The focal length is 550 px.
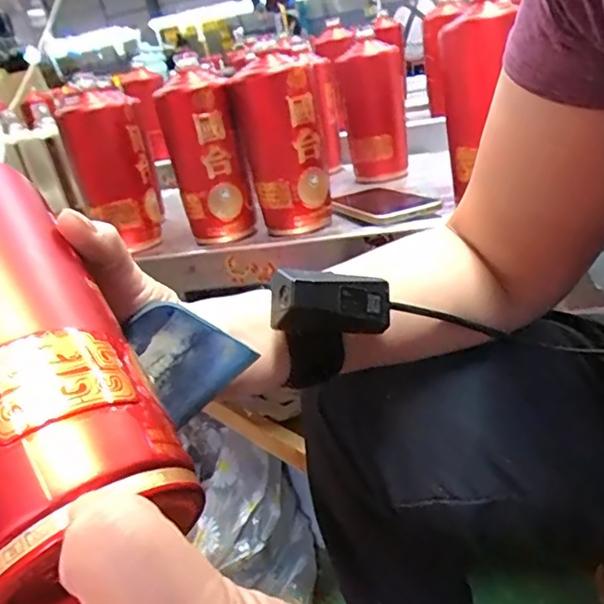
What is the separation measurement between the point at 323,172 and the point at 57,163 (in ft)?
1.859

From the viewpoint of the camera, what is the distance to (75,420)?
0.518ft

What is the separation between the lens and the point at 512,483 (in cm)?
36.3

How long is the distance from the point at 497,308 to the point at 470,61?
0.264 m

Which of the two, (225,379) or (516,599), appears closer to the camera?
(225,379)

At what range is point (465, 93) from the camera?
50.5cm

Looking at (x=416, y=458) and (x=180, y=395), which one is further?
(x=416, y=458)

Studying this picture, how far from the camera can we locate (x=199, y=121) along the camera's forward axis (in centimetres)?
55.5

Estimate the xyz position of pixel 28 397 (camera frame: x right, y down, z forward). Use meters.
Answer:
(-0.079, 0.028, 0.159)

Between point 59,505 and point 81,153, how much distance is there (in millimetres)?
620

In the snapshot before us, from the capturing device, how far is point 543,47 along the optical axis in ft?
0.886

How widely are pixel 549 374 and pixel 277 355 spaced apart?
0.191 metres

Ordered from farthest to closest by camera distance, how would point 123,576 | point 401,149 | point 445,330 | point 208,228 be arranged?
point 401,149 > point 208,228 > point 445,330 > point 123,576

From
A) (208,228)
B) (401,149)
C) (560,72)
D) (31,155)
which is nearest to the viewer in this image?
(560,72)

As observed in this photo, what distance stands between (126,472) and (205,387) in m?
0.130

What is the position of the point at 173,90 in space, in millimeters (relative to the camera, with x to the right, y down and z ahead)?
(-139, -229, 595)

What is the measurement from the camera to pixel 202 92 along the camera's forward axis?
56.7 centimetres

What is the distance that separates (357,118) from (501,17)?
0.969 ft

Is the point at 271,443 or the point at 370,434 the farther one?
the point at 271,443

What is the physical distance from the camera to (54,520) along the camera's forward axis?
0.465 feet

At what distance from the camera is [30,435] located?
15.1cm

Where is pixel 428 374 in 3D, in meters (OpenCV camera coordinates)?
(0.085, 0.049, 0.371)

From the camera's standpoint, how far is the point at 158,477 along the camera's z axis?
6.36 inches
